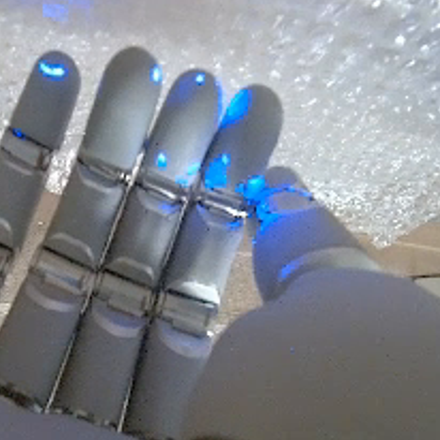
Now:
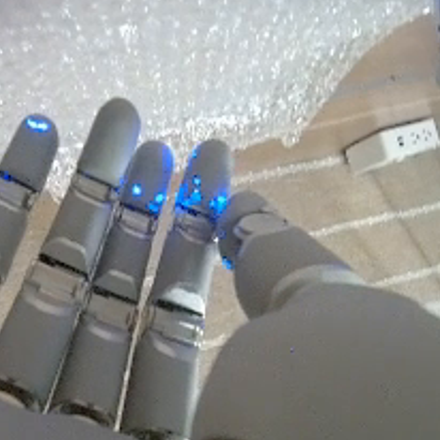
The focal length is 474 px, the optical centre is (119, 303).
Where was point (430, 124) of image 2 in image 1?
out of view
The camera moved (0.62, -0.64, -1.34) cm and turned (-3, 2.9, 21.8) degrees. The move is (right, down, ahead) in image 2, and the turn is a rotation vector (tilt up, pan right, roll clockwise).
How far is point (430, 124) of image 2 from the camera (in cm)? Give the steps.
In image 1: out of view, so can't triangulate
Estimated depth ≈ 77.9 cm
